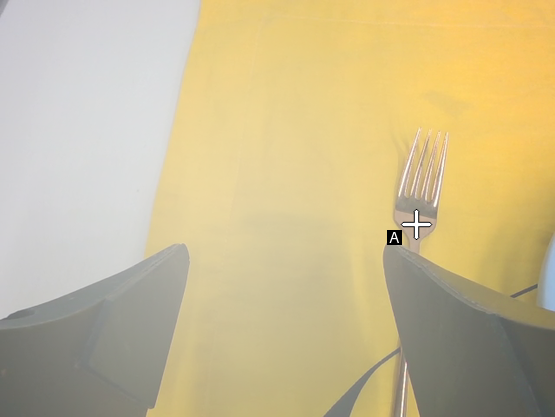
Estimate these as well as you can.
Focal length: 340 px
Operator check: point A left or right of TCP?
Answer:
Right.
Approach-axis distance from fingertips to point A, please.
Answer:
3.3cm.
